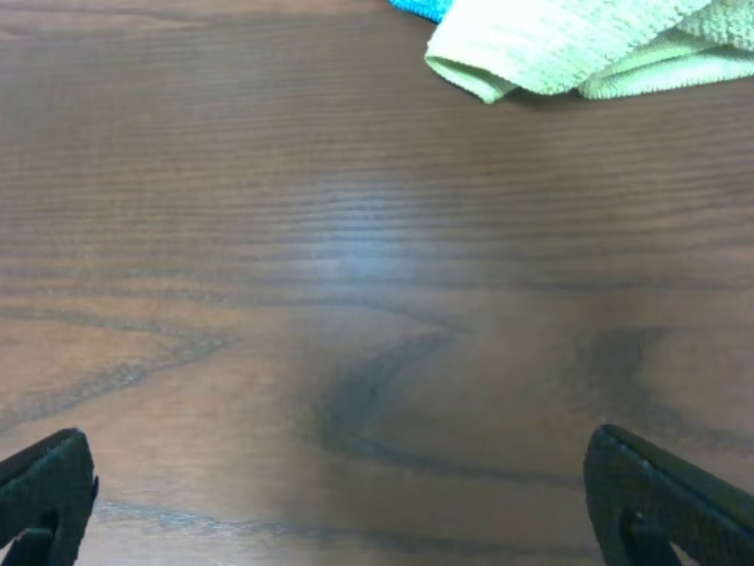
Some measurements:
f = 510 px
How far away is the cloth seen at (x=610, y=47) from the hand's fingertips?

The distance from the fingertips to the cloth seen at (x=610, y=47) is 21.1cm.

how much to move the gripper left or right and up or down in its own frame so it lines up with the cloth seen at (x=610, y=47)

The sideways and vertical offset from the gripper's axis to the cloth seen at (x=610, y=47) is 11.5cm to the right and 7.2cm up.

